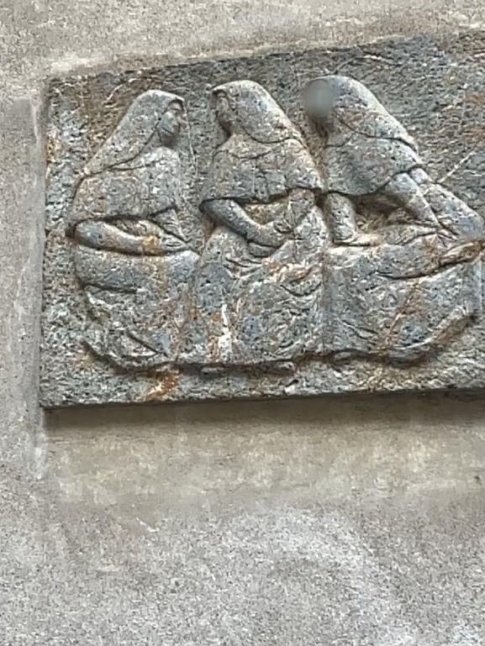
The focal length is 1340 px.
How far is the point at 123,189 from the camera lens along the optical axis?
2.25 meters

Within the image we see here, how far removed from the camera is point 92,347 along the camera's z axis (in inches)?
87.1

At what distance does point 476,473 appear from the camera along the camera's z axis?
2035 mm

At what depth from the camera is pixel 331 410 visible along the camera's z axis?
2.11 meters

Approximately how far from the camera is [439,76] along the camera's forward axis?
215 centimetres

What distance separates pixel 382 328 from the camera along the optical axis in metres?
2.09

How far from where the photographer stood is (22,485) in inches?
87.6

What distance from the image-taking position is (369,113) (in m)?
2.16

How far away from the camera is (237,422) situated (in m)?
2.15
